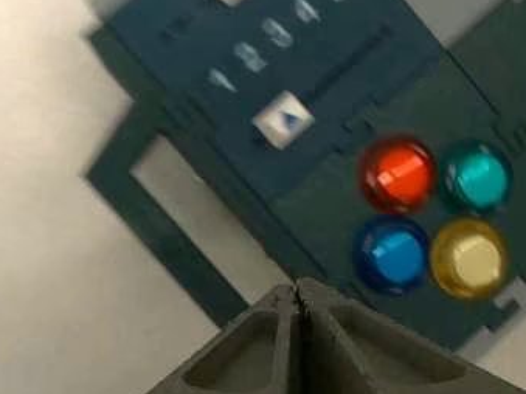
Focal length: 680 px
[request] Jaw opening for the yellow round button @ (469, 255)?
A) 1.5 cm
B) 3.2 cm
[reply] B) 3.2 cm
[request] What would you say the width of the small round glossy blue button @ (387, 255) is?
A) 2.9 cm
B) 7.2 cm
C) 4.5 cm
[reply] A) 2.9 cm
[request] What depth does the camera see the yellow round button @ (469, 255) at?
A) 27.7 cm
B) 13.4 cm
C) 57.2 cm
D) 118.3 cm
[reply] A) 27.7 cm
